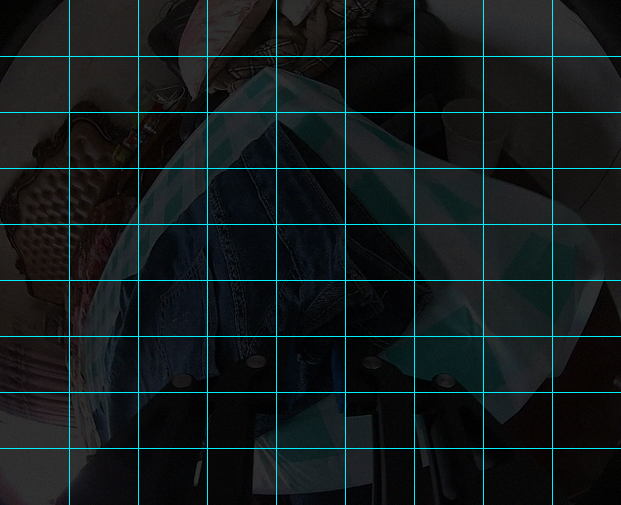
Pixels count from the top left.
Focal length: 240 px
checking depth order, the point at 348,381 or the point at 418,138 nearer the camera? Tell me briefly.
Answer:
The point at 348,381 is in front.
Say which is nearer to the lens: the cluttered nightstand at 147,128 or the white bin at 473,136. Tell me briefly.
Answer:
That would be the white bin.
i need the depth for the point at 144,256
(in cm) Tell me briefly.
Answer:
Looks like 34.7cm.
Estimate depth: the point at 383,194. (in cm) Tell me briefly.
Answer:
Its depth is about 15.3cm.
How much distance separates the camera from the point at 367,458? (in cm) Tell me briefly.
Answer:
About 10.8cm from the camera.
